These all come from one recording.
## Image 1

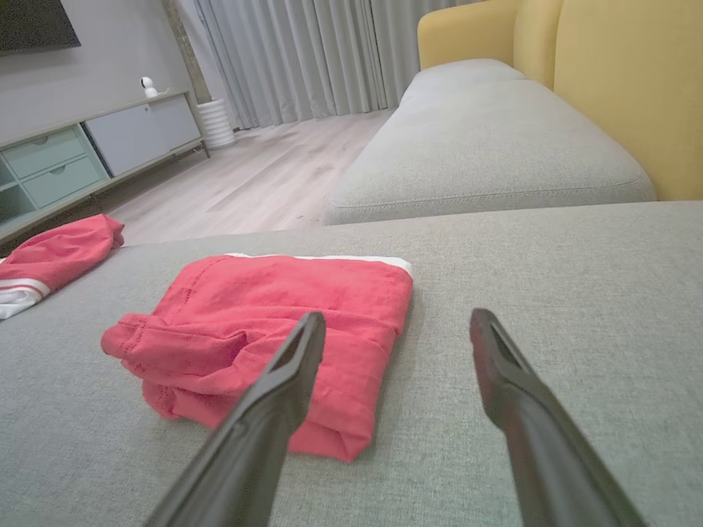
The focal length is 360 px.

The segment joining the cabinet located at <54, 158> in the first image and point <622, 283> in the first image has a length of 2.48 m.
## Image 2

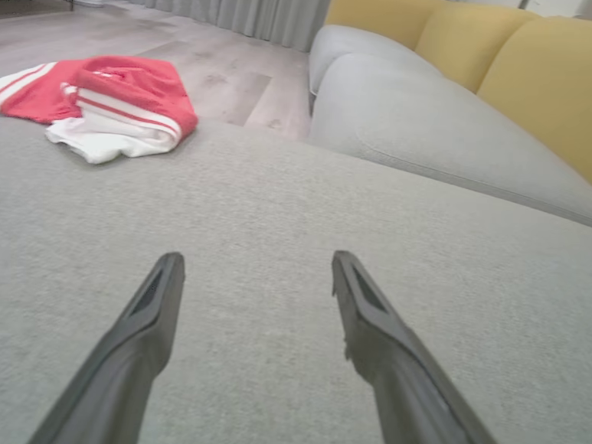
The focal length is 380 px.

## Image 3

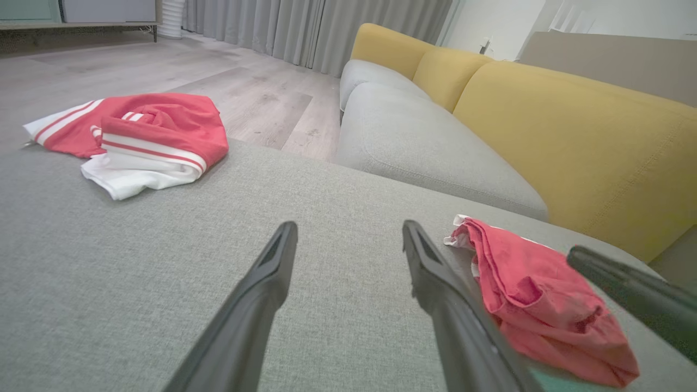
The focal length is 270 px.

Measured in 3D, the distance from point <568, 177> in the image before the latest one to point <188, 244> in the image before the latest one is 0.82 m.
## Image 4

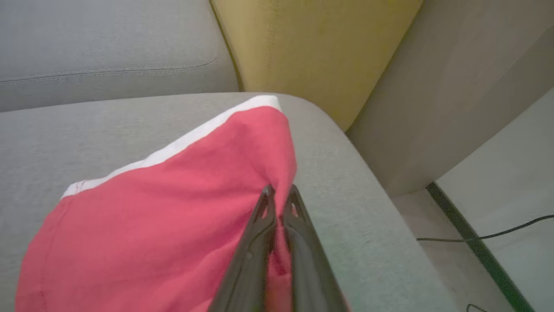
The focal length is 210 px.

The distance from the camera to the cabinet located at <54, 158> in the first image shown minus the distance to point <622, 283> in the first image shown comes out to 1.73 m.
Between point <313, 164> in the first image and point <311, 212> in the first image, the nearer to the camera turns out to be point <311, 212> in the first image.
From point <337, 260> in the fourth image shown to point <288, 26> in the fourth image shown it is 0.35 m.
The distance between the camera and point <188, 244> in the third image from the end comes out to 0.24 m.
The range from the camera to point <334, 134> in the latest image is 0.30 m.
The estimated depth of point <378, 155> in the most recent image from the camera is 0.57 m.
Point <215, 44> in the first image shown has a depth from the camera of 3.70 m.
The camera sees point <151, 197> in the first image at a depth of 2.37 m.
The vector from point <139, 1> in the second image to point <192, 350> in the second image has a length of 4.07 m.
